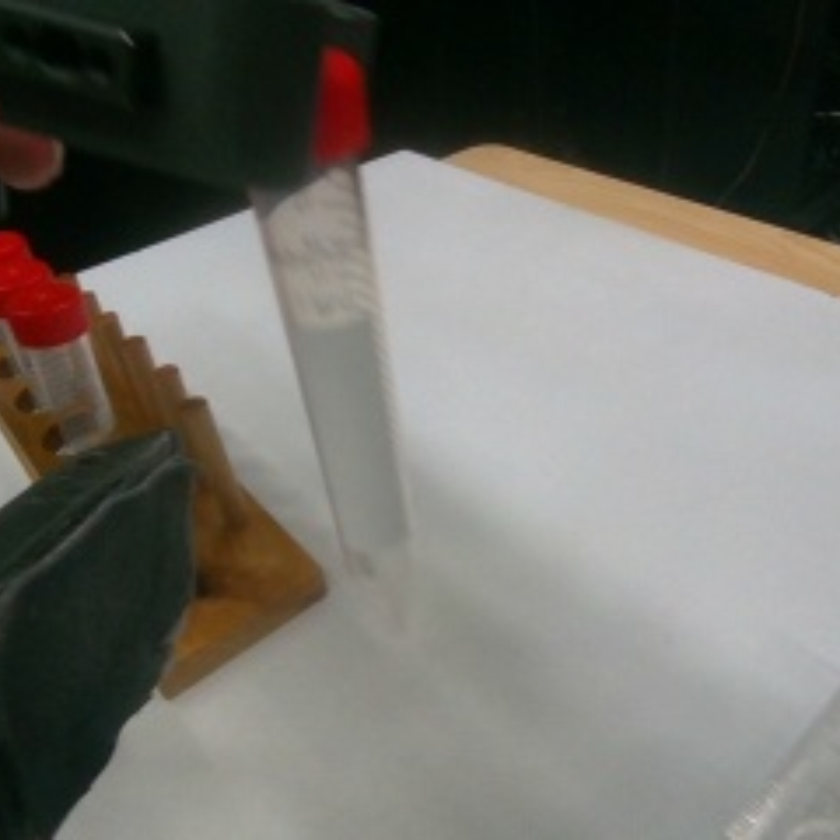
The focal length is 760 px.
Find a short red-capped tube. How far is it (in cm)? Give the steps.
Pixel: (43, 309)
Endpoints: (28, 378), (94, 355)
Size in pixels = √((94 − 28)² + (378 − 355)²) = 70 px
Actual size ≈ 2.1 cm
Depth = focal length × actual size ÷ size in pixels = 760 × 2.1 ÷ 70 = 22.8 cm
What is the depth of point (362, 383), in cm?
12.5
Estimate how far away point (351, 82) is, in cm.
10.0
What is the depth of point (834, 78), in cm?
166.2
